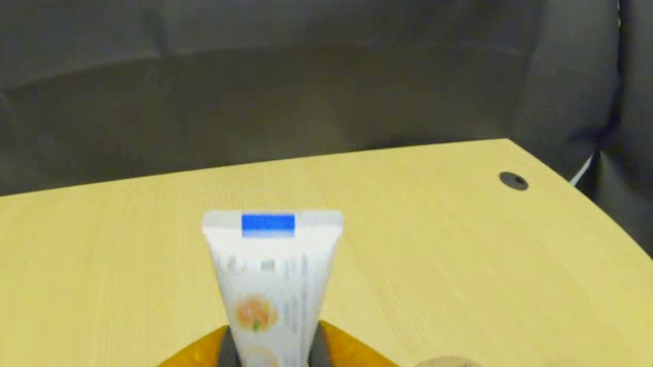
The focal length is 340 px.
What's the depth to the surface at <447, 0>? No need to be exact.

47 cm

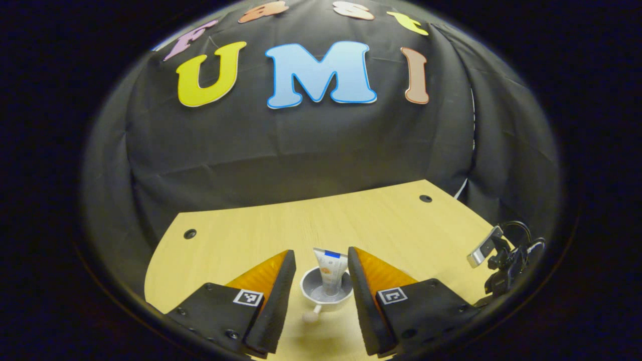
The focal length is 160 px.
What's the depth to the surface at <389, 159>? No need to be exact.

64 cm

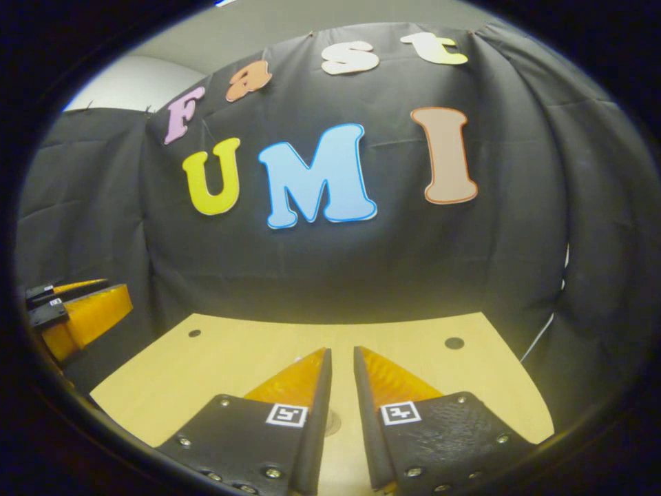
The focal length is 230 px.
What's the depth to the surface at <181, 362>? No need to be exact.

51 cm

